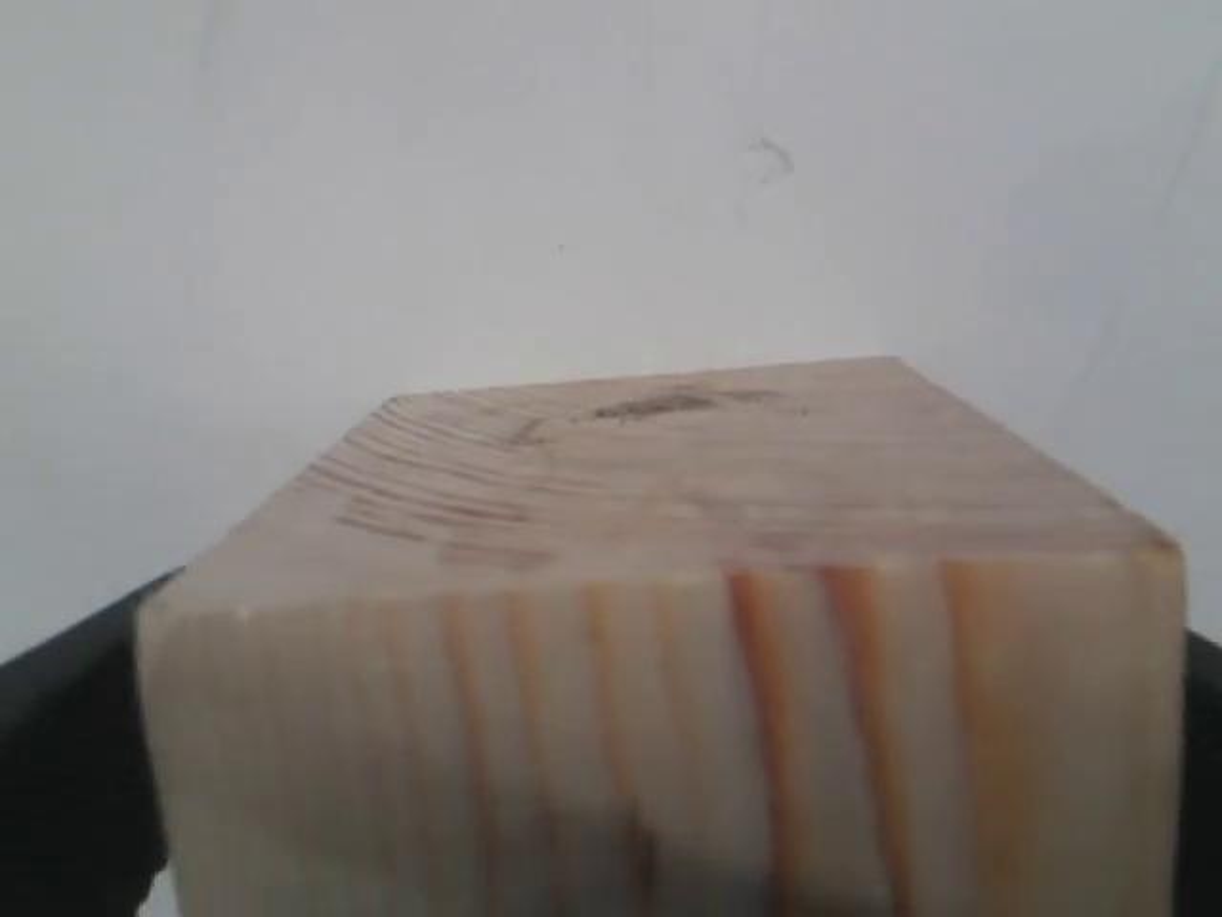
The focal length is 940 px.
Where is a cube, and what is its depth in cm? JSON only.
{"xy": [669, 633], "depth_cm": 7.2}
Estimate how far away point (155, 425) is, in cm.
14.5
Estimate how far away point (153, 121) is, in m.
0.13
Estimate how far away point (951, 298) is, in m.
0.14
